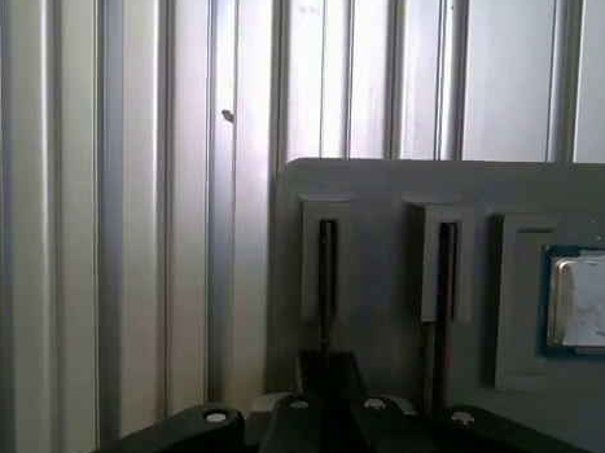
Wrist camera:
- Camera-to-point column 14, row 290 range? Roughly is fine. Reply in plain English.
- Measured from the camera, point column 14, row 290 is 18cm away.
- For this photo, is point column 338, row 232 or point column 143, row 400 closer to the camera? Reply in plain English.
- Comparing how far point column 338, row 232 and point column 143, row 400 are from the camera, the nearer is point column 338, row 232.
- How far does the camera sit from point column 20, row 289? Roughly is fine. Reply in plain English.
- The distance between the lens and point column 20, row 289 is 18cm.
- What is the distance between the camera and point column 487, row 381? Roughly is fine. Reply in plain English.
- Measured from the camera, point column 487, row 381 is 18cm away.
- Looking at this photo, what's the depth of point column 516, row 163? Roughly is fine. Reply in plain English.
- Relative to the camera, point column 516, row 163 sits at a depth of 17cm.
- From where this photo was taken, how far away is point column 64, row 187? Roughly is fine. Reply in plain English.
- The distance between the lens and point column 64, row 187 is 18cm.
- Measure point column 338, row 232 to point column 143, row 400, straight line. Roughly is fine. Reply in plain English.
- Going straight from point column 338, row 232 to point column 143, row 400 covers 10cm.
